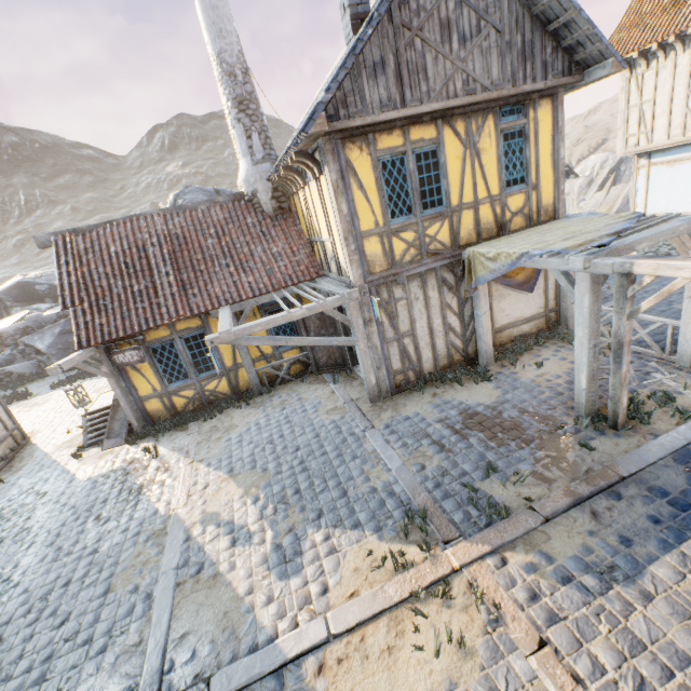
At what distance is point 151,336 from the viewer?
9.42 meters

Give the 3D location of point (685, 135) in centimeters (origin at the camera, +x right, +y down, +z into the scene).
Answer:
(1073, -663, 1091)

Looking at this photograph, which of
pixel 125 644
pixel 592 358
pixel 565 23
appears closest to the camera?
pixel 125 644

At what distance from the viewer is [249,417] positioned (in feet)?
31.1

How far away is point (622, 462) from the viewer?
5312mm

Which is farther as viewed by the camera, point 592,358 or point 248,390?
point 248,390

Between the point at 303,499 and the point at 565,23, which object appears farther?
the point at 565,23

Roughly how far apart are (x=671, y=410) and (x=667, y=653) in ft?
13.6

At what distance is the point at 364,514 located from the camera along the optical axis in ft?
18.5

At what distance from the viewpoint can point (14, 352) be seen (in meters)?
19.0

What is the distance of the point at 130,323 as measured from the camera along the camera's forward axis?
8969 mm

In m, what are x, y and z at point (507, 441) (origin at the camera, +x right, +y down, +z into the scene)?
(3.00, 1.76, 6.38)

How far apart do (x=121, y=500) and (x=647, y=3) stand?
831 inches

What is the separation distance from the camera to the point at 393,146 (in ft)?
23.1

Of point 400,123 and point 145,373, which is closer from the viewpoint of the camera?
point 400,123

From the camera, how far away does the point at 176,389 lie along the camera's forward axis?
10.0m

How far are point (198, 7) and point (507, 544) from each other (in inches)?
560

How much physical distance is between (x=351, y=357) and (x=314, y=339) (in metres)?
2.93

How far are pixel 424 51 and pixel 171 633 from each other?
33.7 ft

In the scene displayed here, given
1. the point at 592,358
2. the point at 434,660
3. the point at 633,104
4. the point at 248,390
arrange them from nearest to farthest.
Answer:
the point at 434,660
the point at 592,358
the point at 248,390
the point at 633,104

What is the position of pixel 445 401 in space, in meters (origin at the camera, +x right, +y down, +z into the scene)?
(2.32, 1.29, 8.02)

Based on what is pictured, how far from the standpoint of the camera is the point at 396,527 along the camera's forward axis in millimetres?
5270

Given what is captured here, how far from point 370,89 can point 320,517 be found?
768 centimetres
